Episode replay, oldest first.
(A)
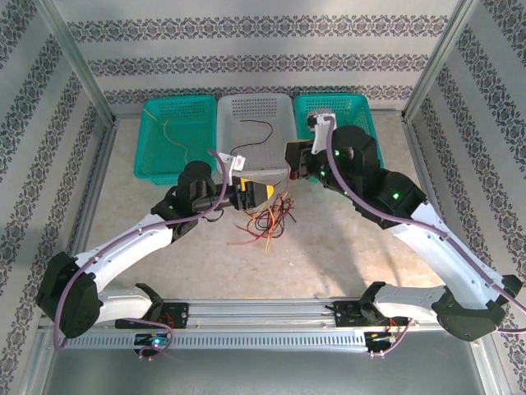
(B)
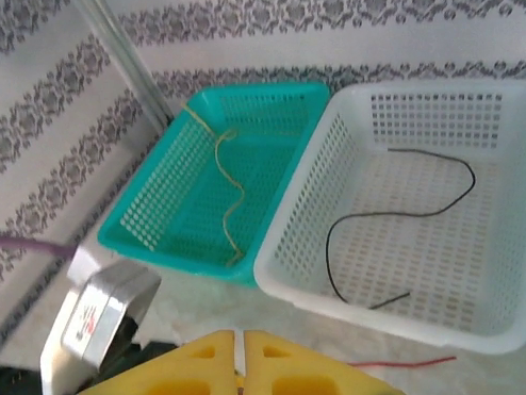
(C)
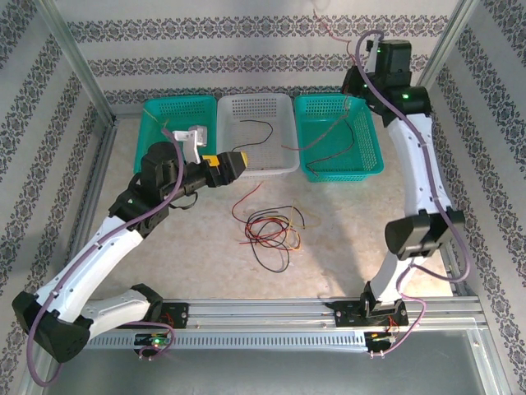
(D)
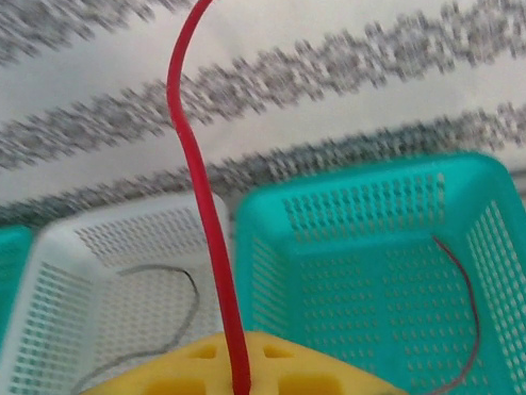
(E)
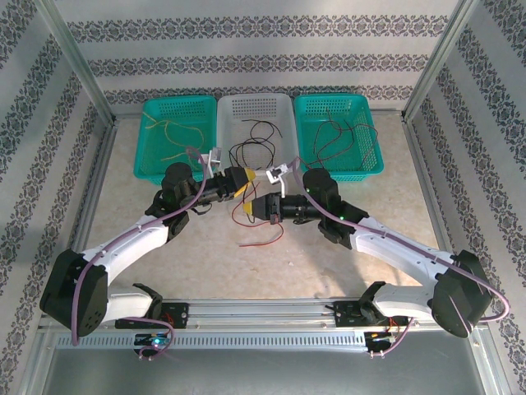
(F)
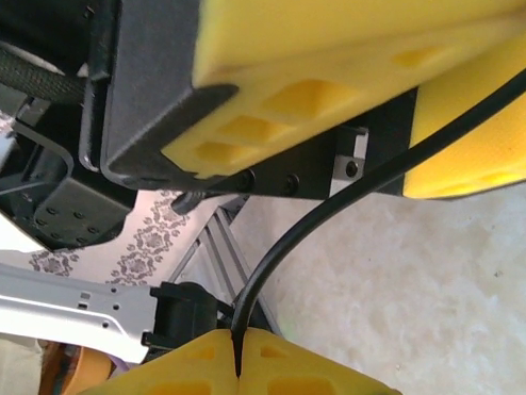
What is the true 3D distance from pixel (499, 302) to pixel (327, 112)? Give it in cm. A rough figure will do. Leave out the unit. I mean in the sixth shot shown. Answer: 31
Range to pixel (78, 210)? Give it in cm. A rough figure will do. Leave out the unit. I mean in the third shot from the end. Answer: 59
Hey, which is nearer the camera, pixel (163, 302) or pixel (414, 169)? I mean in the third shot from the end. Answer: pixel (414, 169)
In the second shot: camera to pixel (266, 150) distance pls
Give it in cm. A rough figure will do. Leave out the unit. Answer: 74
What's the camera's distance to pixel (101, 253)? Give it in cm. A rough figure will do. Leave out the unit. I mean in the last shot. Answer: 71
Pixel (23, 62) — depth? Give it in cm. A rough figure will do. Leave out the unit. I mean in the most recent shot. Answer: 15
